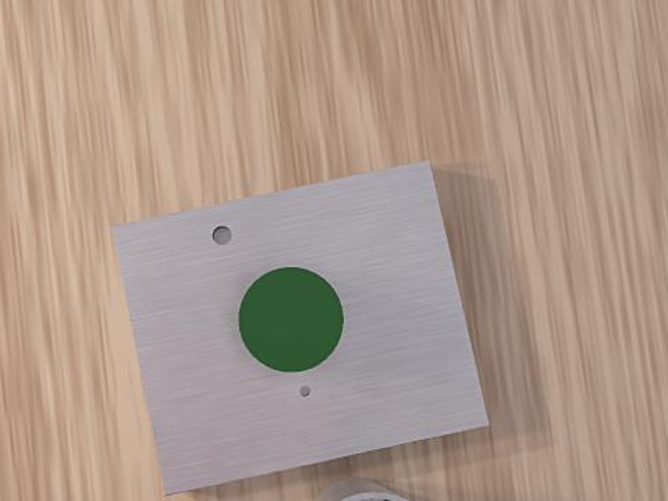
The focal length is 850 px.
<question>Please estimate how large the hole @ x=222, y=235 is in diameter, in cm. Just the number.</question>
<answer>1.1</answer>
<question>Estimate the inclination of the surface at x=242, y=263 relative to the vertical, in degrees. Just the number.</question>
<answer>90</answer>
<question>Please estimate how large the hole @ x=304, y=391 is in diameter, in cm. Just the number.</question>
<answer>0.6</answer>
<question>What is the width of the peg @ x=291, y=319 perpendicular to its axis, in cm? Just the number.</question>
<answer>5.5</answer>
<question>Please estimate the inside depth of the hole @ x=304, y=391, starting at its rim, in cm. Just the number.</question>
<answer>0.6</answer>
